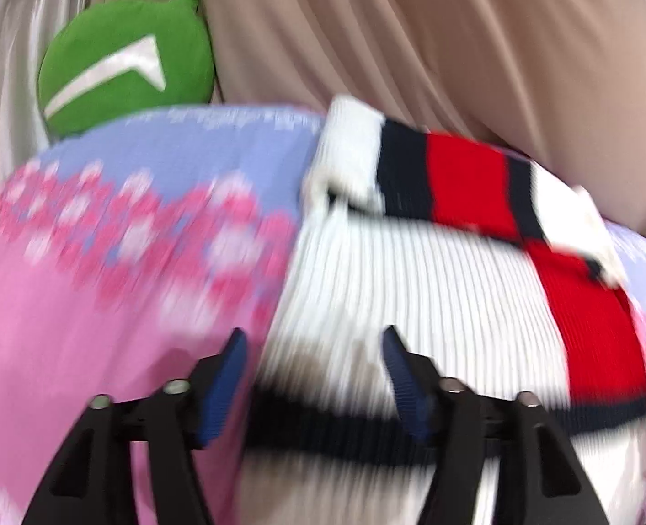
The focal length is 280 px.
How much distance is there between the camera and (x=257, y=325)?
153 mm

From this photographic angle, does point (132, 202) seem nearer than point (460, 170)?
Yes

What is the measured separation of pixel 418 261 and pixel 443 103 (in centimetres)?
32.6

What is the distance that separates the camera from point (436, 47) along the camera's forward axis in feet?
0.927

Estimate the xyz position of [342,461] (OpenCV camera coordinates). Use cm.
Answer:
(1.0, 9.2, 10.7)

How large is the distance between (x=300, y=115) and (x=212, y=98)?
23.2cm

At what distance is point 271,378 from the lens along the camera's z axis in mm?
129

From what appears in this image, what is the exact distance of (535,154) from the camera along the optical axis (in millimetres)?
348

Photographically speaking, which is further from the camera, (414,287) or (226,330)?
(414,287)

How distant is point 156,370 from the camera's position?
0.121 m

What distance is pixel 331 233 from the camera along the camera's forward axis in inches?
7.63

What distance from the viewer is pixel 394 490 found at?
0.098 metres

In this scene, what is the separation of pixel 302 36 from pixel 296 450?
46.4 centimetres

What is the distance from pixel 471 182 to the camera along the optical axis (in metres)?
0.236

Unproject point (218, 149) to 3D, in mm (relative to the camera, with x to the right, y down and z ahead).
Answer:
(-101, -110, 245)

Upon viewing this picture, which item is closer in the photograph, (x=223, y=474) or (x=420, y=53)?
(x=223, y=474)

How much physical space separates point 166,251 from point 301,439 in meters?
0.146

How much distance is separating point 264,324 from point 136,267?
10.2 cm

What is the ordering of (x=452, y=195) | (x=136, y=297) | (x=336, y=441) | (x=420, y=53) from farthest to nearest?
1. (x=420, y=53)
2. (x=452, y=195)
3. (x=136, y=297)
4. (x=336, y=441)

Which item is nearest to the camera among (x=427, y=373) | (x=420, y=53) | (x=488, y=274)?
(x=427, y=373)

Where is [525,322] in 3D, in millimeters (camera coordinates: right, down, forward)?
(155, 46, 171)

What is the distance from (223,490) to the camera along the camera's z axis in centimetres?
9.1

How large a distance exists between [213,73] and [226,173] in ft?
0.980
